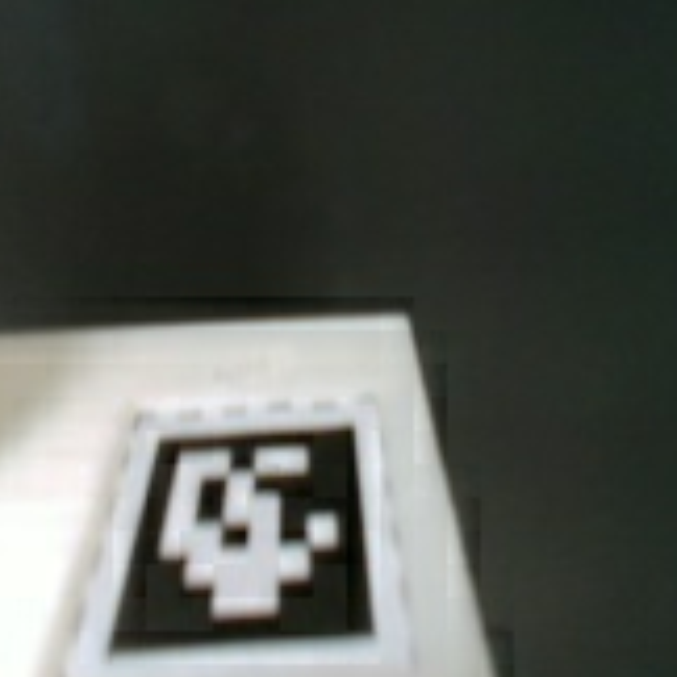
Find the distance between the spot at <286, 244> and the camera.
It's 14.0 cm away.
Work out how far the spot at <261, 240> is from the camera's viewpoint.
Roughly 13.9 cm.
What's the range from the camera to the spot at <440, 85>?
Somewhere near 13.6 cm.
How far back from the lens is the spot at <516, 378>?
Roughly 15.3 cm from the viewpoint.
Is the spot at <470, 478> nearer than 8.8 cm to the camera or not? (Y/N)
N
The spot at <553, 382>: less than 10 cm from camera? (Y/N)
N
